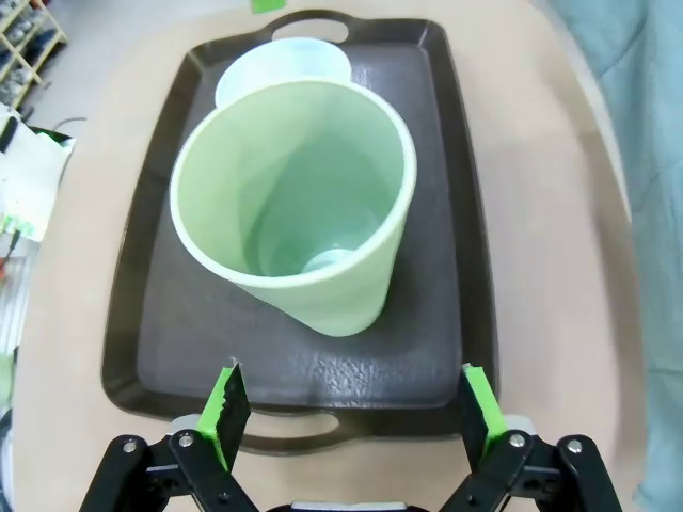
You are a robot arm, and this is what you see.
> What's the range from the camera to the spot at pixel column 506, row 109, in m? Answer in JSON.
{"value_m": 0.32}
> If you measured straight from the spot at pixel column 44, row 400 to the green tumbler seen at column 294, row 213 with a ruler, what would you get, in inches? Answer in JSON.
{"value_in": 12}
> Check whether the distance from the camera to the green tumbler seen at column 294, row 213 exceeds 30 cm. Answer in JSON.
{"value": false}
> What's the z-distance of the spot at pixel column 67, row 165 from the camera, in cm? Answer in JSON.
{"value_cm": 37}
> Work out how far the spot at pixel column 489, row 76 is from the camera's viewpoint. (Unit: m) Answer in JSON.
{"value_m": 0.34}
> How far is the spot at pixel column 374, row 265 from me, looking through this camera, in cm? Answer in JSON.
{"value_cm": 13}
